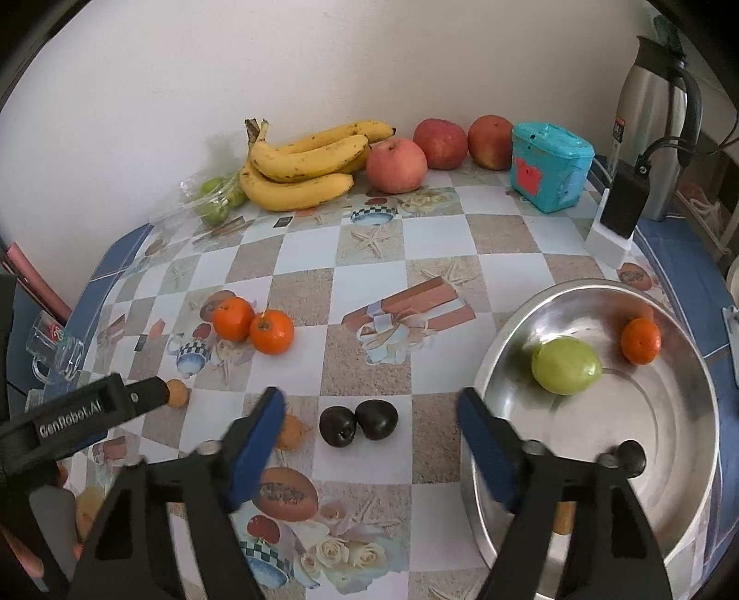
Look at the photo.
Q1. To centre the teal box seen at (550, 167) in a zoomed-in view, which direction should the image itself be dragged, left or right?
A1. left

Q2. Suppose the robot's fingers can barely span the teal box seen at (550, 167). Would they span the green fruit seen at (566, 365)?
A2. yes

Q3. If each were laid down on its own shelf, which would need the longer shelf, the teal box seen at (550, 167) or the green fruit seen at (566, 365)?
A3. the teal box

